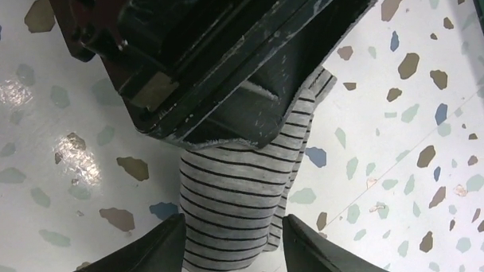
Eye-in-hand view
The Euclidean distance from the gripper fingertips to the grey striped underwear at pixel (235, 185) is 17 mm.
